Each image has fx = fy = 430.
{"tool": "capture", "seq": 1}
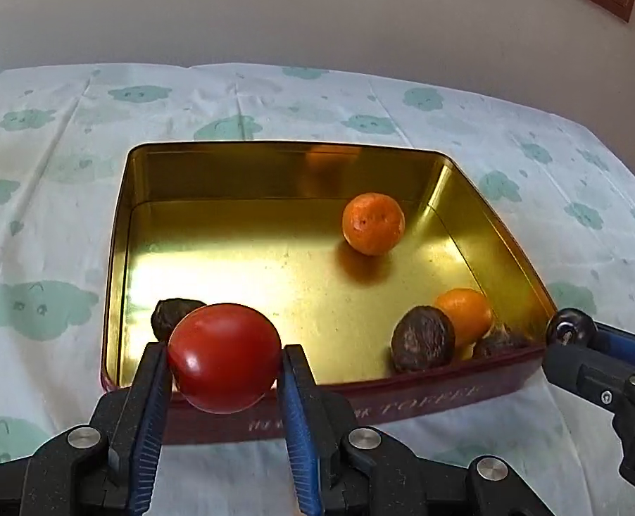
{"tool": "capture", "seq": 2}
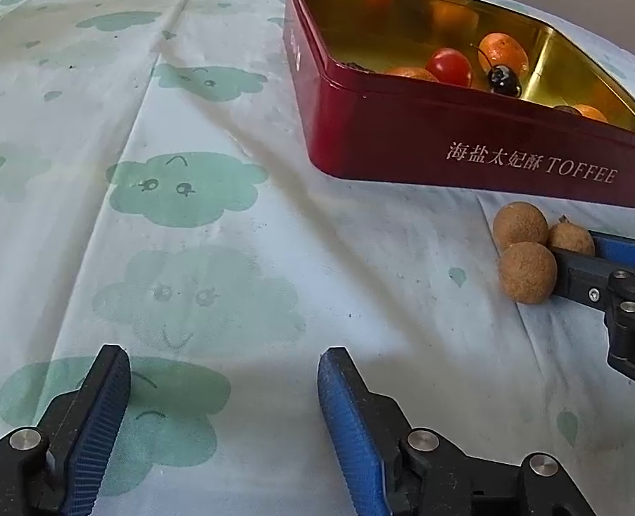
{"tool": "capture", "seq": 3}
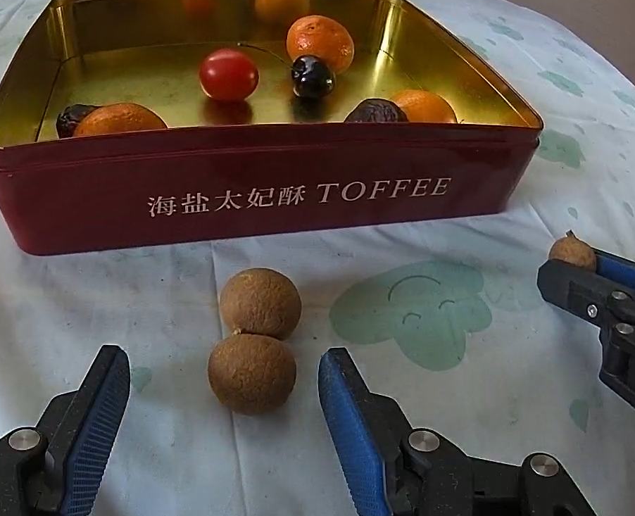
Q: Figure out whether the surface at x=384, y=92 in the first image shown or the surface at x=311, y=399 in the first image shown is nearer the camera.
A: The surface at x=311, y=399 in the first image shown, I think.
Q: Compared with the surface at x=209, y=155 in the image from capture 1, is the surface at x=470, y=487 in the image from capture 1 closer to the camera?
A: yes
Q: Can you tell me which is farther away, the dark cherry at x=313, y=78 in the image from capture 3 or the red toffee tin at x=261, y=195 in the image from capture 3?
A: The dark cherry, by depth.
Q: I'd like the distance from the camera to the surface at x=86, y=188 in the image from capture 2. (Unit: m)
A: Its depth is about 0.160 meters.
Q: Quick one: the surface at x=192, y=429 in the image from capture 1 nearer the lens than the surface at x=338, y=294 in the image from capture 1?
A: yes
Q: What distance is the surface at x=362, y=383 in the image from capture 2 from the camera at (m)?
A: Somewhere near 0.105 meters.
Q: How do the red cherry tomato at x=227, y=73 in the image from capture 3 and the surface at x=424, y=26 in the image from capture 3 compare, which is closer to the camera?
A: I'd say the red cherry tomato at x=227, y=73 in the image from capture 3.
